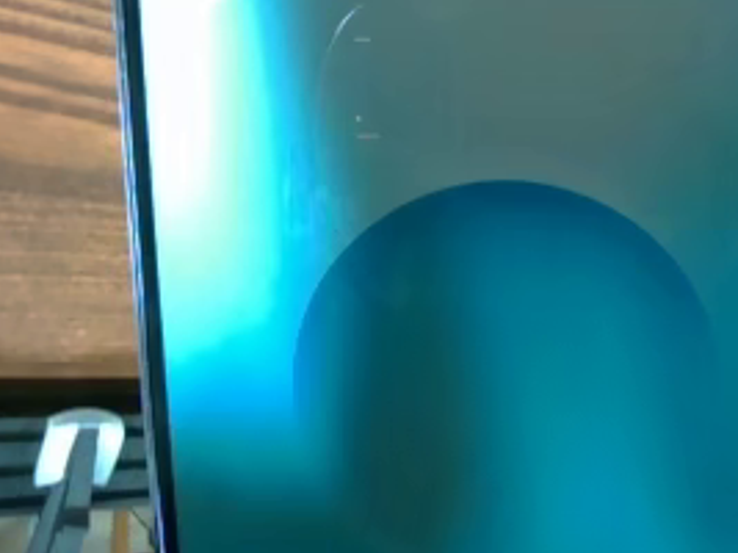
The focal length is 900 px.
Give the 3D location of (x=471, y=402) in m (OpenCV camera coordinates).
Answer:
(0.010, 0.012, 0.086)

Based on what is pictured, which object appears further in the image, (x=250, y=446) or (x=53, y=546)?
(x=53, y=546)

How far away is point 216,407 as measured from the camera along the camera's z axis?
0.295ft

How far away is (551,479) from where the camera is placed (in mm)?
86

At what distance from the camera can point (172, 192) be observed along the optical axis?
0.086 m

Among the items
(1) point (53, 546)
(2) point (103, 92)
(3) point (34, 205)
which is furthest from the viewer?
(1) point (53, 546)

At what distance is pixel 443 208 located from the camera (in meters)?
0.082

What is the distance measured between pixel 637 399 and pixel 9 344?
0.952 feet

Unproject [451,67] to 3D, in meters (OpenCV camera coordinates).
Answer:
(0.008, -0.019, 0.080)

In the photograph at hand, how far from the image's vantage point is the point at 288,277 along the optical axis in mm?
86

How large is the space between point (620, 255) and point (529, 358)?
0.043ft

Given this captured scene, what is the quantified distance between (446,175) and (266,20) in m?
0.021

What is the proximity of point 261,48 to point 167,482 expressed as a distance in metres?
0.044

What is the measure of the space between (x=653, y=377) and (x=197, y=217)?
0.045 meters

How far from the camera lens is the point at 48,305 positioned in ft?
1.066

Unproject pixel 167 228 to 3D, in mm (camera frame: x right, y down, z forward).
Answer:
(-18, -4, 87)

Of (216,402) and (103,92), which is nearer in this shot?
(216,402)

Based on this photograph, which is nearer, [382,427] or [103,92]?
[382,427]

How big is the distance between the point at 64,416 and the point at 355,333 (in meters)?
0.275

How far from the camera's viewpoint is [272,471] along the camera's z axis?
0.090 metres

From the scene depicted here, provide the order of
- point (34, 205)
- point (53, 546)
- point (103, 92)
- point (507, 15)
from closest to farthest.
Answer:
point (507, 15), point (103, 92), point (34, 205), point (53, 546)

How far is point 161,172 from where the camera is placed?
86 mm

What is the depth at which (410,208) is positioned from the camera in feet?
0.271
